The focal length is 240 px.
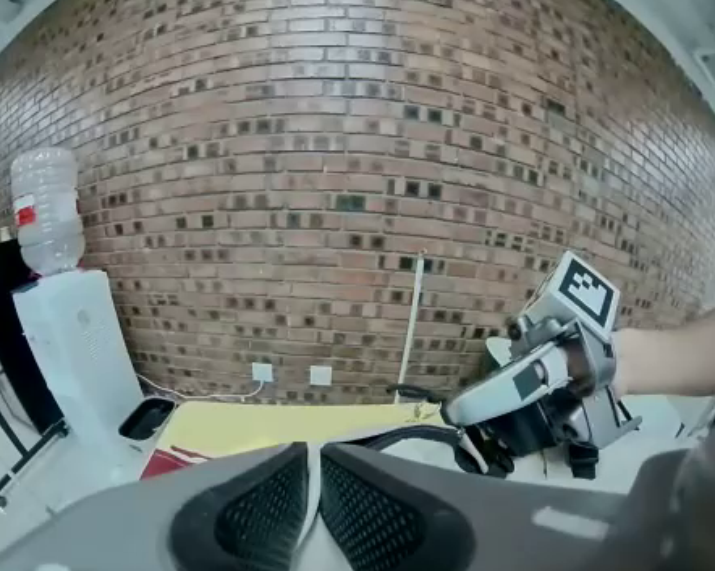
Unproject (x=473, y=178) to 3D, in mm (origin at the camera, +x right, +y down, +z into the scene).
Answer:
(389, -359, 795)

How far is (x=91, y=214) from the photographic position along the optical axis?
2.156ft

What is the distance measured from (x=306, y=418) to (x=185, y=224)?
80.4 centimetres

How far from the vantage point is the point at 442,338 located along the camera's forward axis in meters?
0.953

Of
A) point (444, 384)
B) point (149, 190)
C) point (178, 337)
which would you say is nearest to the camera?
point (149, 190)

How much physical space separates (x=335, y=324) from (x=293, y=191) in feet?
1.588

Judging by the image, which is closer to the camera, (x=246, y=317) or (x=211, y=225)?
(x=211, y=225)

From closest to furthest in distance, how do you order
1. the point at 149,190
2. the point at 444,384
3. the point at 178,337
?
the point at 149,190 < the point at 178,337 < the point at 444,384

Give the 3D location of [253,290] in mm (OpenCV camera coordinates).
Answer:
(-372, 11, 828)

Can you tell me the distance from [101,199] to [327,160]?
91.6 cm

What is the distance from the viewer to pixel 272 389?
95.3 centimetres

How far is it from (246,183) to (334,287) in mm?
456

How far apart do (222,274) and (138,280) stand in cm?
40.2

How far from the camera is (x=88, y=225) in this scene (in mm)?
665

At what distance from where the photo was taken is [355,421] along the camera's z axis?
1.026 ft

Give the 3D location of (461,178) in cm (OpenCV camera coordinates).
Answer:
(34.8, -35.5, 79.3)

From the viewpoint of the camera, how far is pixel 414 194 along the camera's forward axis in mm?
797

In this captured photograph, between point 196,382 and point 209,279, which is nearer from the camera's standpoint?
point 209,279

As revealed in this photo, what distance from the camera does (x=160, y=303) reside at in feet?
2.618

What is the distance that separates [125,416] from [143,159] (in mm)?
1049

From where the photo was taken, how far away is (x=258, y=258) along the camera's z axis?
2.626 ft

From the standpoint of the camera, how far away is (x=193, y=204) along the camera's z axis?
0.723 metres
